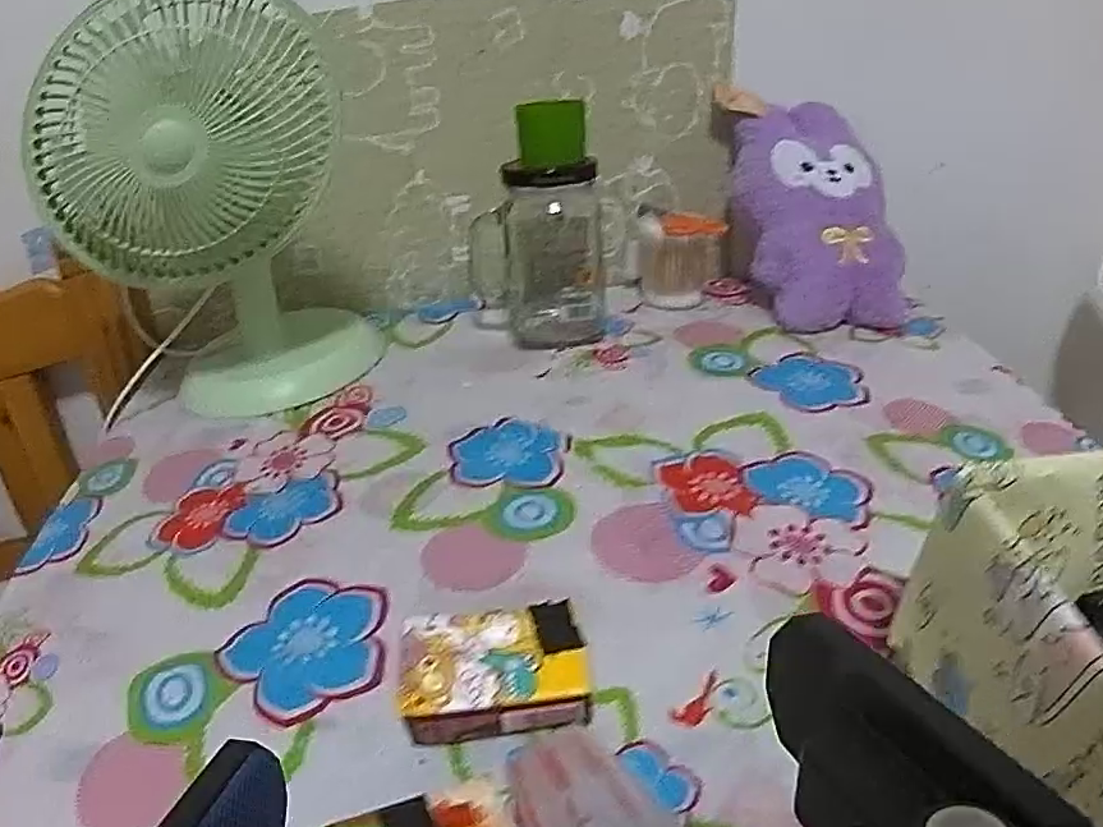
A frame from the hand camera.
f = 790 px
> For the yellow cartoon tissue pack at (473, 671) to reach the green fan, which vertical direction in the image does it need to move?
up
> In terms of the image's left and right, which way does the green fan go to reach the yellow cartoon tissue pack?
right
